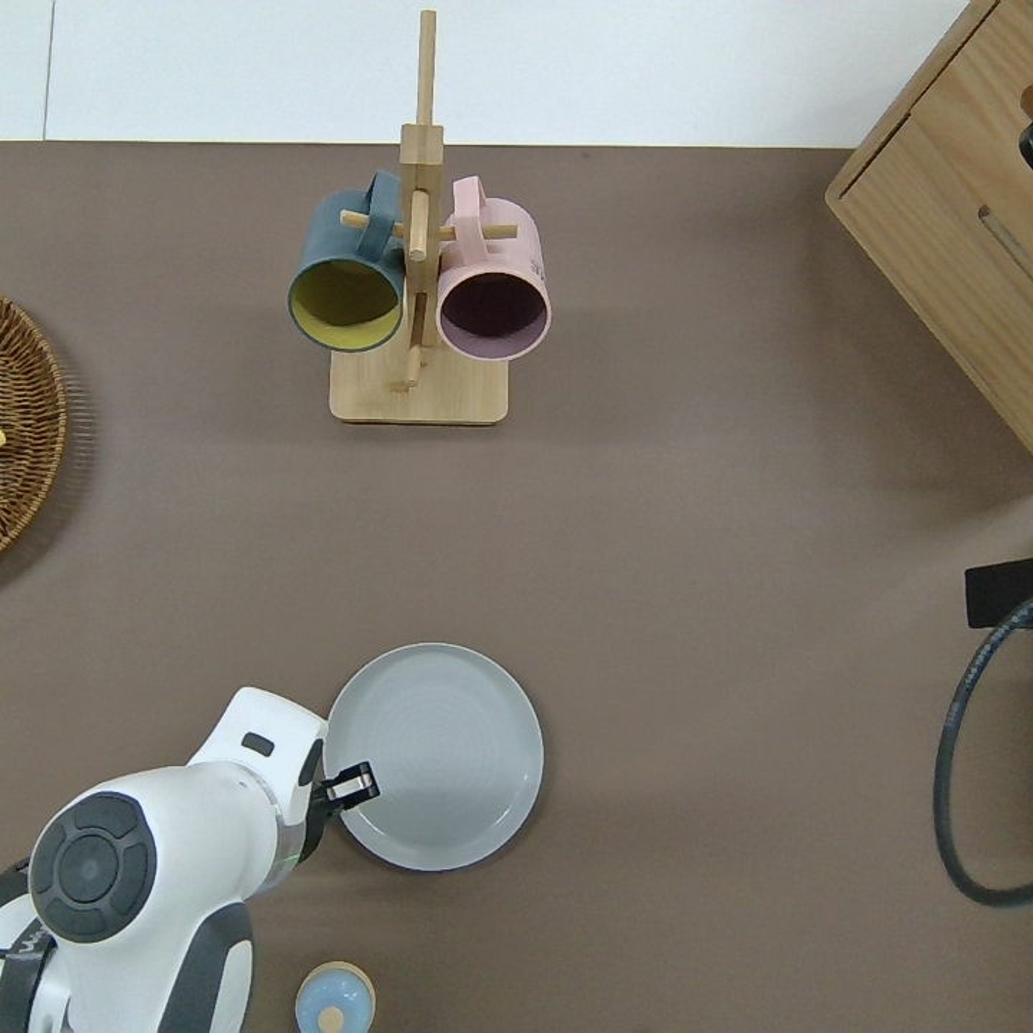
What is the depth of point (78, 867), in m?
0.490
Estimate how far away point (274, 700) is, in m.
0.647
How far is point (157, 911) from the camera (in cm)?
48.9
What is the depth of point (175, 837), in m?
0.504
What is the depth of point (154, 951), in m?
0.498
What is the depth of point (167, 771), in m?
0.554
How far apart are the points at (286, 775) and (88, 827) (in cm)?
14.9
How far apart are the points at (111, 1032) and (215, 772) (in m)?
0.147
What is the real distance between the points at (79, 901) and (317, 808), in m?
0.222
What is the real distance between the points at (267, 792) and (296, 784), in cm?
2.0
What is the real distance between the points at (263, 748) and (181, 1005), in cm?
16.0
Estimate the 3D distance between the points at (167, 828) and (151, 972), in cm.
7.1
